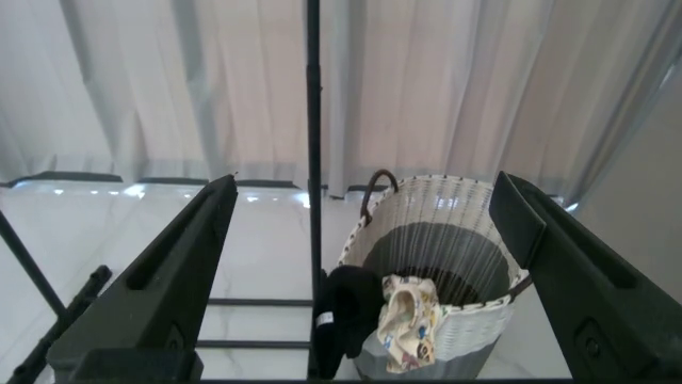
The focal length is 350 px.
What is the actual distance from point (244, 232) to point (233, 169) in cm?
34.8

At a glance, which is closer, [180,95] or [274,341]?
[274,341]

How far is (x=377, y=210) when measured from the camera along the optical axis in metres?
0.748

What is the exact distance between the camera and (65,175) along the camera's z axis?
157.1 centimetres

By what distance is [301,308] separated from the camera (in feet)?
3.453

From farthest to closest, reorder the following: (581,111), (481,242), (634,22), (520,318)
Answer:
1. (581,111)
2. (634,22)
3. (520,318)
4. (481,242)

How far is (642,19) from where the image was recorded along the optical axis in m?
1.177

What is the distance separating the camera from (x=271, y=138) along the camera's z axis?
1.511m

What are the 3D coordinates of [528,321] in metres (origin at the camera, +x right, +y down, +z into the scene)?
(0.583, 0.393, 1.038)

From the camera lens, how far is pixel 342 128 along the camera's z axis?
4.428 ft

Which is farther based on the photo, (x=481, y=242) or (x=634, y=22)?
(x=634, y=22)

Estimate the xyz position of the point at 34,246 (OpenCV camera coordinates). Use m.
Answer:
(-1.093, 0.198, 1.239)

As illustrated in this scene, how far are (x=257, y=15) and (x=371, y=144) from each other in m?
0.660

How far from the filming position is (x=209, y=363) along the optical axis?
0.907 metres

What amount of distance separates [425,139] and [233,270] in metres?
0.927

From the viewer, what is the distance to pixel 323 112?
1.383 metres

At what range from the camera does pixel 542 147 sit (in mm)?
1476

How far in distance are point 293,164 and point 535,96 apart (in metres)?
1.033

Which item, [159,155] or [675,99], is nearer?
[675,99]

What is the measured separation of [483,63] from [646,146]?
0.573m

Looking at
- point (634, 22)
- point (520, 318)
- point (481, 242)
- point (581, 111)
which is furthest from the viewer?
point (581, 111)

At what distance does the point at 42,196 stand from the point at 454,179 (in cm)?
169.0

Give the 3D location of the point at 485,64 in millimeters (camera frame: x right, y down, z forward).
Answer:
(551, -473, 1268)
